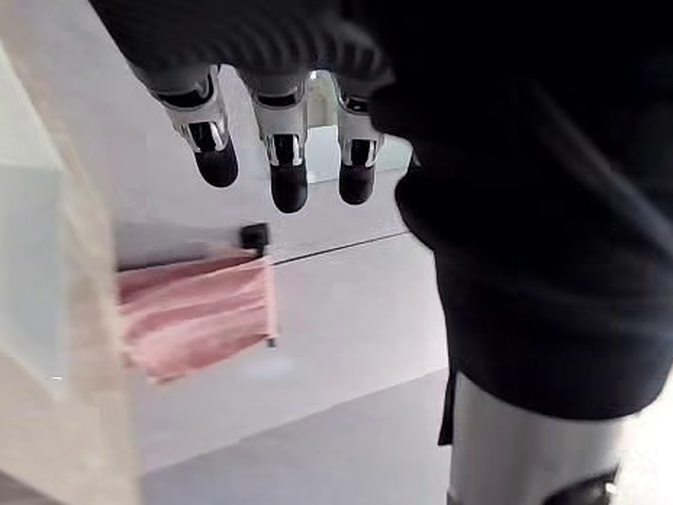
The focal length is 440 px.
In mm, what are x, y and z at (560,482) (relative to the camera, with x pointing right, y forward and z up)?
(46, 88, -47)

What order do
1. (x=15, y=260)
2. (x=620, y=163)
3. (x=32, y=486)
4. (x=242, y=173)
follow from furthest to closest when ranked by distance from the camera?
(x=242, y=173)
(x=15, y=260)
(x=32, y=486)
(x=620, y=163)

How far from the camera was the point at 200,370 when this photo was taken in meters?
1.118

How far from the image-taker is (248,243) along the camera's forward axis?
89.5 cm

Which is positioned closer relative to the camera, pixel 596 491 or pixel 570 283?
pixel 570 283

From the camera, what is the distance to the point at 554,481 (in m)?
0.088

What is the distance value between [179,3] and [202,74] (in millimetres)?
23

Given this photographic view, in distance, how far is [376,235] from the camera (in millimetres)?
1038

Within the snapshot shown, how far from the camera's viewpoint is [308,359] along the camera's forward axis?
4.278 feet

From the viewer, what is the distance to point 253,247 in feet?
2.959

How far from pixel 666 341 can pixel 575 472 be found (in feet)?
0.106

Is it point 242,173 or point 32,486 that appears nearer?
point 32,486

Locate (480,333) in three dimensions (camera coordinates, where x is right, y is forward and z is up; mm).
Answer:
(28, 84, -16)

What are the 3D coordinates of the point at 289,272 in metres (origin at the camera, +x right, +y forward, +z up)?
(-0.109, 1.003, -0.046)

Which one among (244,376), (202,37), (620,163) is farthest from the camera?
(244,376)

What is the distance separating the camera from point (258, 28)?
7.3 centimetres

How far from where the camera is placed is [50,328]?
370 millimetres

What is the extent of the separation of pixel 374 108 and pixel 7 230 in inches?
17.84

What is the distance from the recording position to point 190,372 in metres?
1.037

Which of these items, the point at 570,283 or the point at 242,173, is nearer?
the point at 570,283

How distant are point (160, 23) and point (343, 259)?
966 mm

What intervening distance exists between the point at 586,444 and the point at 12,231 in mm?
477

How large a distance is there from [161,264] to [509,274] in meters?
0.892
